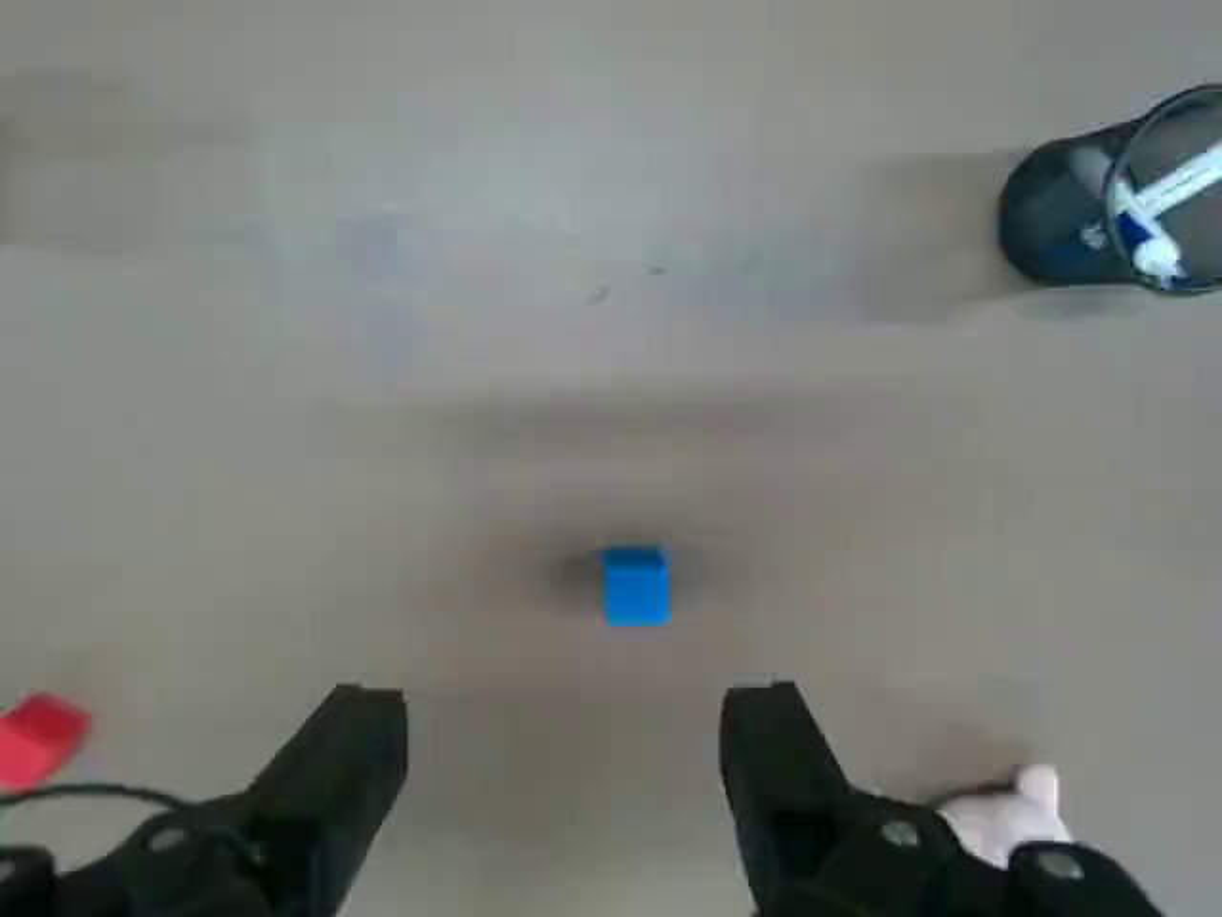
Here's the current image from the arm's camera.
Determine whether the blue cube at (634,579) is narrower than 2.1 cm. no
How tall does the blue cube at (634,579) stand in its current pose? 3.9 cm
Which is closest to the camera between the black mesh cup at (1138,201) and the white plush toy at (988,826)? the black mesh cup
